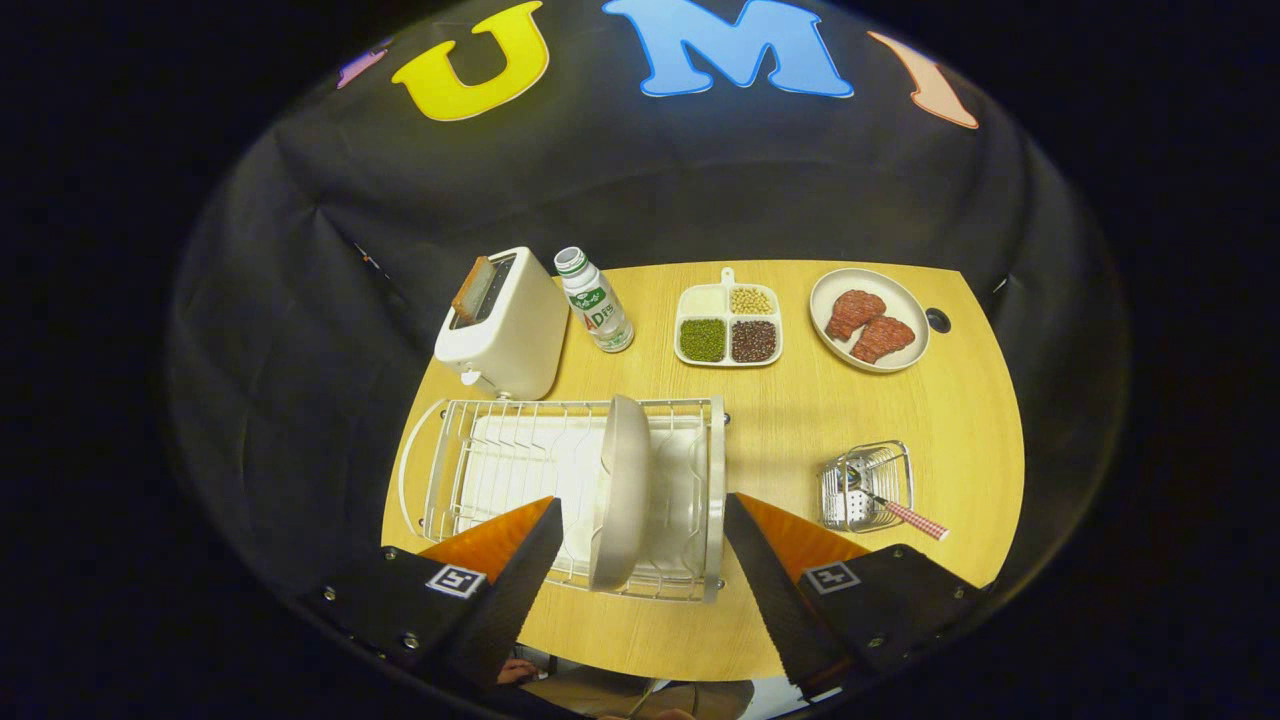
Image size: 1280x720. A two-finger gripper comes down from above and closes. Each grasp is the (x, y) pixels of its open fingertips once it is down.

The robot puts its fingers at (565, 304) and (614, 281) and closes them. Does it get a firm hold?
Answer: No

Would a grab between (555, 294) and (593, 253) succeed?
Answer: Yes

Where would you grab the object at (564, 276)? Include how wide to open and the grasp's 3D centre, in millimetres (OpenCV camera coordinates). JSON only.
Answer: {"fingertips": [[557, 287], [602, 265]], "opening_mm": 63, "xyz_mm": [-84, -135, 375]}

